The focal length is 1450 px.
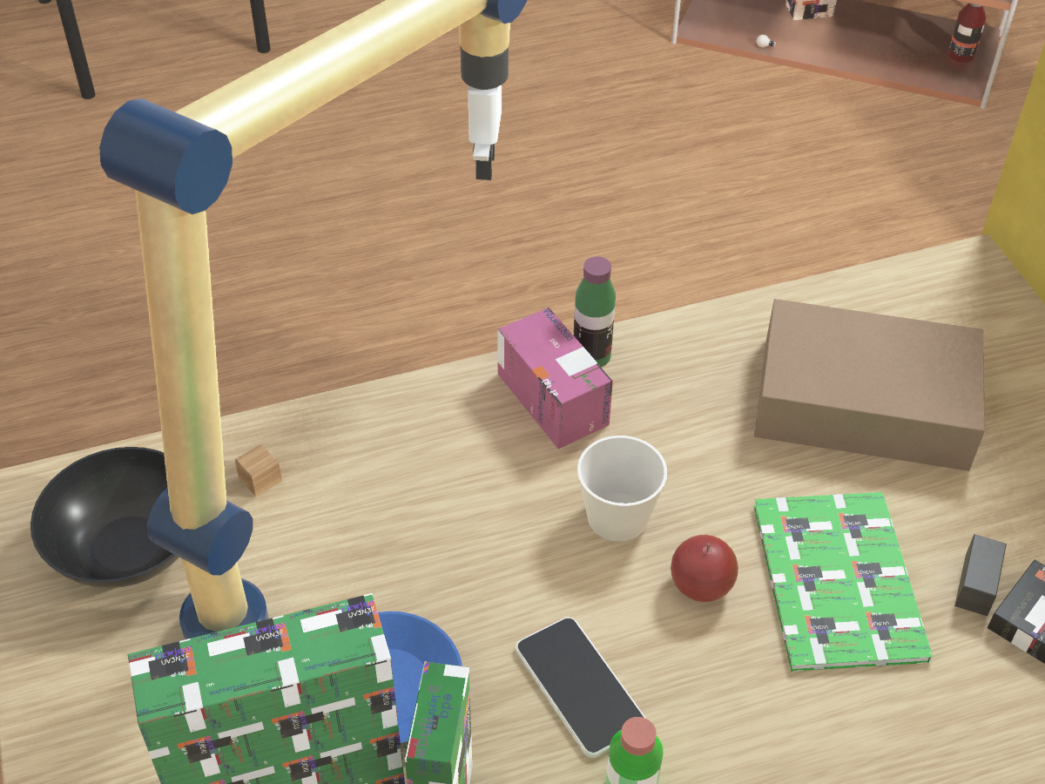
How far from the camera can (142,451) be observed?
1506 millimetres

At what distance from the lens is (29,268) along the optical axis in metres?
2.652

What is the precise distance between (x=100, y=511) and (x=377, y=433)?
0.304 metres

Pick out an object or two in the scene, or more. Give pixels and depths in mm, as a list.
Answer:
- box (441, 727): 1164 mm

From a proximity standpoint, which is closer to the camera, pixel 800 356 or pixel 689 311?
pixel 800 356

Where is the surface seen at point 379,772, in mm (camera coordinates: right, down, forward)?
(-120, 318, 1212)

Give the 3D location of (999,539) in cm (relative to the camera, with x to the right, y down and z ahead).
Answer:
(49.7, 15.4, 151.0)

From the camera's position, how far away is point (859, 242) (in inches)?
107.04

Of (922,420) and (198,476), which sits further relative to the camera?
(922,420)

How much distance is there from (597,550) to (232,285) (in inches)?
52.45

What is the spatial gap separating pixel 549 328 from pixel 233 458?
372 mm

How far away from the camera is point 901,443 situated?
155.9cm

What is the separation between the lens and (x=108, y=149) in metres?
1.028

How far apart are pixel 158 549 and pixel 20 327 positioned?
1.212m

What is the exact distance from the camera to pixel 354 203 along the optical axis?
2.779 metres

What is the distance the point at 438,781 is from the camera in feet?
3.836

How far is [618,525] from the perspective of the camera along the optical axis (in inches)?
57.99

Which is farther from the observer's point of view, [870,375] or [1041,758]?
[870,375]
